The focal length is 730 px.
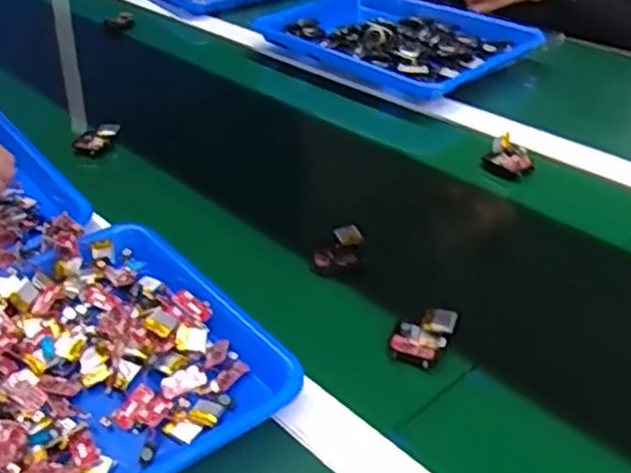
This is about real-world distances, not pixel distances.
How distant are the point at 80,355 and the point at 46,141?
3.584ft

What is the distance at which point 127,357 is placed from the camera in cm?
50.5

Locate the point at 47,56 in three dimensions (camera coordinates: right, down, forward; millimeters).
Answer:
(-551, -370, 1438)

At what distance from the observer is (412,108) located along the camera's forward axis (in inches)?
33.96

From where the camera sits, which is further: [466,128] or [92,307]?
[466,128]

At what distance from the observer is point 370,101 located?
916 mm

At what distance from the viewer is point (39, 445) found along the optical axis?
0.44 m

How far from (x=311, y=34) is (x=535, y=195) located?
1.358 ft

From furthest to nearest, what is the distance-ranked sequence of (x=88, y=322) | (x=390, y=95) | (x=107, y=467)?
1. (x=390, y=95)
2. (x=88, y=322)
3. (x=107, y=467)

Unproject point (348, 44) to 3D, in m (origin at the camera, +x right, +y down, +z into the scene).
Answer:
(0.041, -0.245, 0.932)

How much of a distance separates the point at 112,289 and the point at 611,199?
1.515 ft

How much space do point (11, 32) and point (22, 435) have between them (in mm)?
1203

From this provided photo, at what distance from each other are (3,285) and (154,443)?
0.606 ft

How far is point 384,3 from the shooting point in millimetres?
1092

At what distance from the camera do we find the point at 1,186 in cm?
61.2

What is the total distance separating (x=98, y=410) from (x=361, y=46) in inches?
23.52

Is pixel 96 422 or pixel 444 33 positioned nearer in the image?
pixel 96 422

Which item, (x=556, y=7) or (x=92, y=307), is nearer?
(x=92, y=307)

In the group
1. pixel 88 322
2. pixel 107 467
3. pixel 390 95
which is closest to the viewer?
pixel 107 467

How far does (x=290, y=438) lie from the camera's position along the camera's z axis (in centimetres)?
45.9

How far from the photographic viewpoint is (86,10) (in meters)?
1.42

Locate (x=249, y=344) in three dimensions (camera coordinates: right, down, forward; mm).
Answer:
(-48, 77, 524)

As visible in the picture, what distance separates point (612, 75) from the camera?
0.95 m
